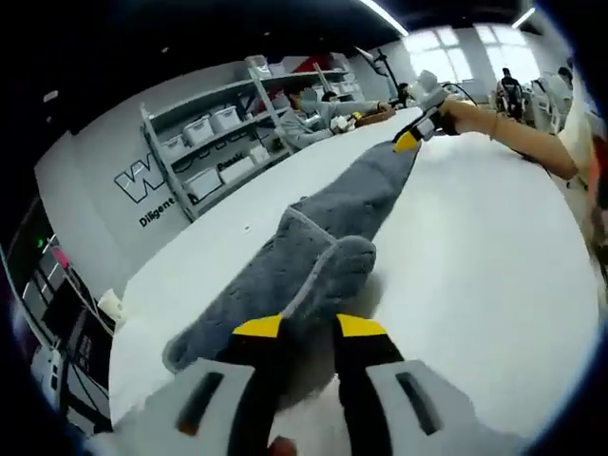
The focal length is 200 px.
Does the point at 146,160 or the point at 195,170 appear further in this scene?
the point at 195,170

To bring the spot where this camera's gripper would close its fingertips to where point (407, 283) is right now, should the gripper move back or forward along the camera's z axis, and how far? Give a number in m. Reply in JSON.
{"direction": "forward", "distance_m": 0.035}

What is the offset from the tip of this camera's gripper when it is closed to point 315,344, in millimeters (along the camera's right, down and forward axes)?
(9, 46, 23)

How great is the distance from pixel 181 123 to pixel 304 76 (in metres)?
2.21

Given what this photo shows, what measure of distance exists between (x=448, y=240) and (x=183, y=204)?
258.3 cm

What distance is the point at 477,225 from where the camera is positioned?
16.3 cm

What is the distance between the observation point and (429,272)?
0.16 meters

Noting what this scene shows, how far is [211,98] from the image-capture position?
75.63 inches

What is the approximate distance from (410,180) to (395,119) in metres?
1.01

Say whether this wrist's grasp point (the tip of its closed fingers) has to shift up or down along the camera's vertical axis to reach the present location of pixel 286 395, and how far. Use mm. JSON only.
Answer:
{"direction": "down", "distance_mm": 79}

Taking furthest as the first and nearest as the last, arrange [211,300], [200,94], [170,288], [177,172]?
[177,172]
[200,94]
[170,288]
[211,300]

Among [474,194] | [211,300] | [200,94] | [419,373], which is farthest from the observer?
[200,94]

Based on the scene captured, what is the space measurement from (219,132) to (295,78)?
6.093 ft

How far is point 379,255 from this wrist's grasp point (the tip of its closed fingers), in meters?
0.12

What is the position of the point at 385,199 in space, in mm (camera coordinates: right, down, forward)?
(111, -42, 273)

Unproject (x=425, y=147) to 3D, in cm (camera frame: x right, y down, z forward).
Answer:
(30.0, -20.5, 42.1)

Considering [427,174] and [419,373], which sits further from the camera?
[427,174]

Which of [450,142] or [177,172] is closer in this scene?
[450,142]

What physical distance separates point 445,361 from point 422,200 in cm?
21.7

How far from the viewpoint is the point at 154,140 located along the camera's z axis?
4.503 feet

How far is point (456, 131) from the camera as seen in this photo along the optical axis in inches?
11.93

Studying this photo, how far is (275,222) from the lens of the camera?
0.41m

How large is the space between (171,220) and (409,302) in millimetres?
2665

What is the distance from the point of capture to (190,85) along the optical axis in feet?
6.56

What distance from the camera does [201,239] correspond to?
55.0 cm

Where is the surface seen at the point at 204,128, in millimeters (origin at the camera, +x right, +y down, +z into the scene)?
(-1093, -1050, 1737)

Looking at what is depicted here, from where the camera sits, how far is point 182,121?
6.615 feet
